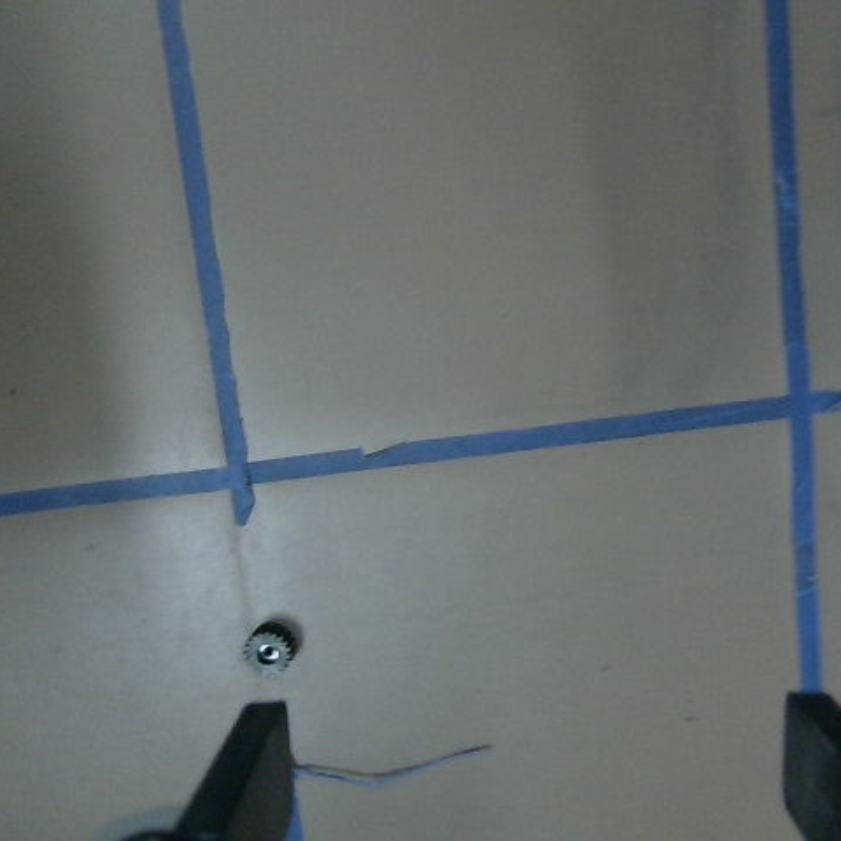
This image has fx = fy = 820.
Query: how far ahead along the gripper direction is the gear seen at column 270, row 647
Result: 7.9 in.
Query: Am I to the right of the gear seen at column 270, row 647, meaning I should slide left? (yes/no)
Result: Yes.
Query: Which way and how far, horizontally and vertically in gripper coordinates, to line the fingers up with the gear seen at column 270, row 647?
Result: Left 4.0 in; down 2.6 in.
